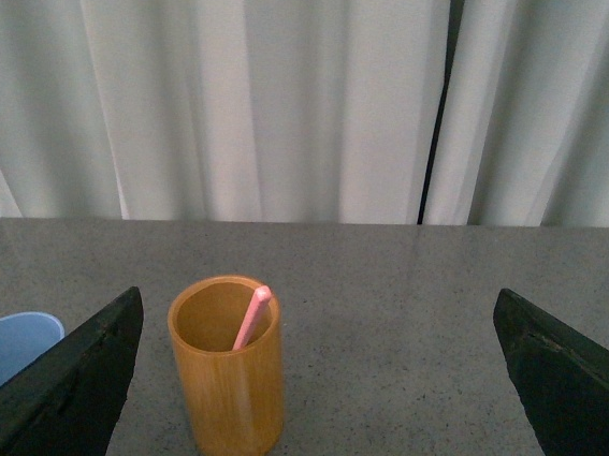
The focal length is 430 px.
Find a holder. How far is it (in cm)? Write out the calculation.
Pixel: (227, 393)
Opposite edges: (177, 368), (281, 363)
Size in the image = sqrt((281 - 177)^2 + (368 - 363)^2) = 104 px
Physical size ≈ 7.3 cm
Distance = focal length * physical size / size in the image = 430 * 7.3 / 104 = 30.2 cm
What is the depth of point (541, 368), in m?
0.084
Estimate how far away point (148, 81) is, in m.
0.546
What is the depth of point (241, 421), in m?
0.304
